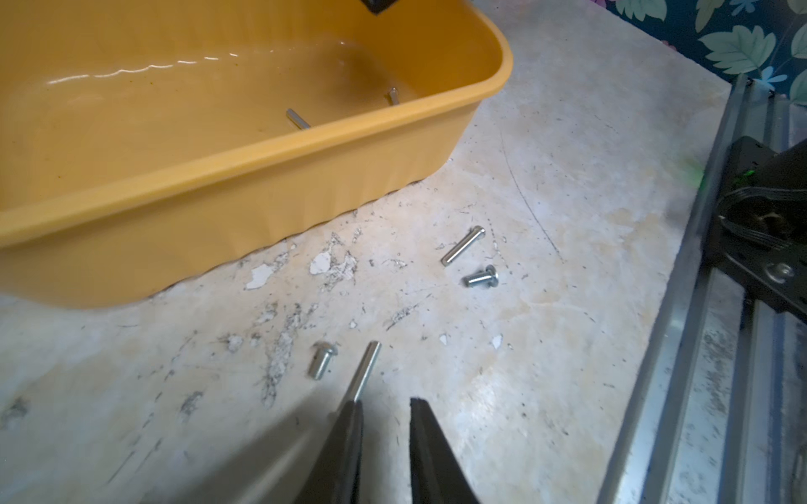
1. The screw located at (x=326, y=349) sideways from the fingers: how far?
2.7 centimetres to the left
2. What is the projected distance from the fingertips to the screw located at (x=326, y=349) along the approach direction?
2.6 centimetres
